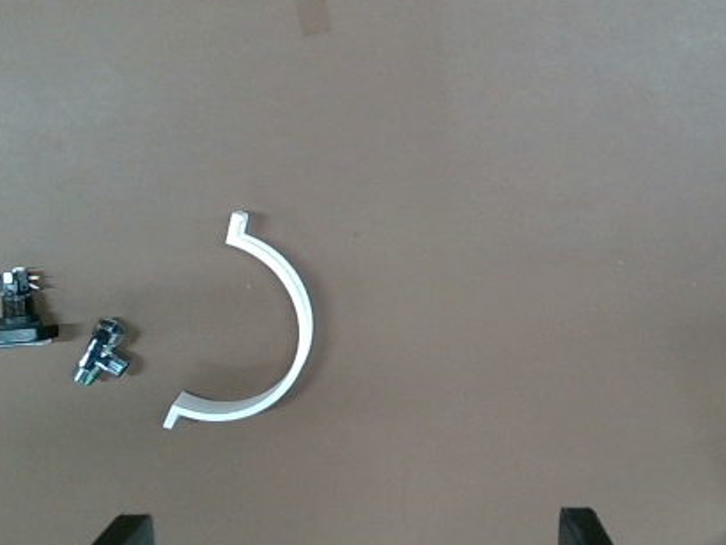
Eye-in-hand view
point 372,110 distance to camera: 54.8 centimetres.
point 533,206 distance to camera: 55.0 centimetres.
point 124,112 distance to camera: 56.7 centimetres.
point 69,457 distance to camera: 62.7 centimetres.
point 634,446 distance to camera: 57.8 centimetres.
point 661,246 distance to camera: 54.6 centimetres.
